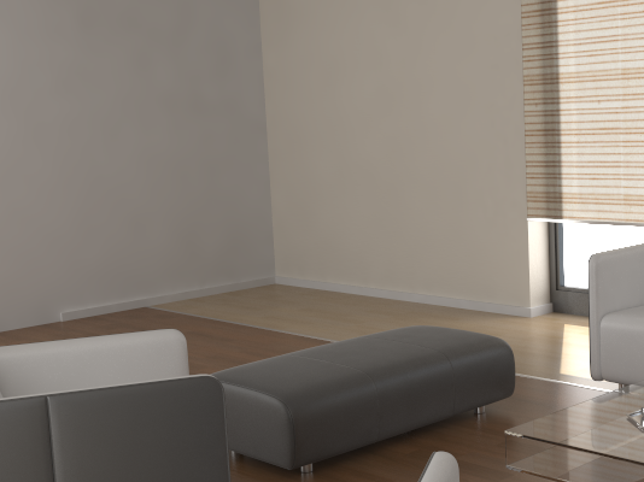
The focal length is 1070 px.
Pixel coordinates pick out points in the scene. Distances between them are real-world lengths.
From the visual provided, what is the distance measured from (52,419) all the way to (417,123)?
4958 mm

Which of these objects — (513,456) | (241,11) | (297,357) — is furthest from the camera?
(241,11)

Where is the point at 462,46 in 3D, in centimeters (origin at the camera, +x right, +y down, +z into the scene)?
(93, -129, 706)

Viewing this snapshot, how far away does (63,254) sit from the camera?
7716 millimetres

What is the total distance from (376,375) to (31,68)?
4.28 meters

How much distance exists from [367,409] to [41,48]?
14.5ft

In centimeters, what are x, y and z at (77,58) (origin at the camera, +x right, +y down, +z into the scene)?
(-170, -128, 771)

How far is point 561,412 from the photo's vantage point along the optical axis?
11.9 feet

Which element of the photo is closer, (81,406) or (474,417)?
(81,406)

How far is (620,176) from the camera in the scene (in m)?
6.19

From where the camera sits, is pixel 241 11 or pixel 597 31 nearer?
pixel 597 31

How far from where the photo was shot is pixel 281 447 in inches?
157

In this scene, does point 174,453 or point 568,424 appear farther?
point 568,424

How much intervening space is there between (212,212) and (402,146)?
5.70 feet

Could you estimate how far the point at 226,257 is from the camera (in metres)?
8.60

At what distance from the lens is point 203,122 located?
8393mm

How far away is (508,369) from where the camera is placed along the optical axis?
4702 mm

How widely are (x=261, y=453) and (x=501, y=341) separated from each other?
1.26 meters

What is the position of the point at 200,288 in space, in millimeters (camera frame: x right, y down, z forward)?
(-938, 373, 8463)

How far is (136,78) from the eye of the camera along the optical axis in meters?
8.01

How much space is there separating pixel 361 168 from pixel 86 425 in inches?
207

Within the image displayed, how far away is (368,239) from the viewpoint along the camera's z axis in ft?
26.2

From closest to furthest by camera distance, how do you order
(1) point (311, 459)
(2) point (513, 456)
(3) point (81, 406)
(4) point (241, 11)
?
(3) point (81, 406) < (2) point (513, 456) < (1) point (311, 459) < (4) point (241, 11)
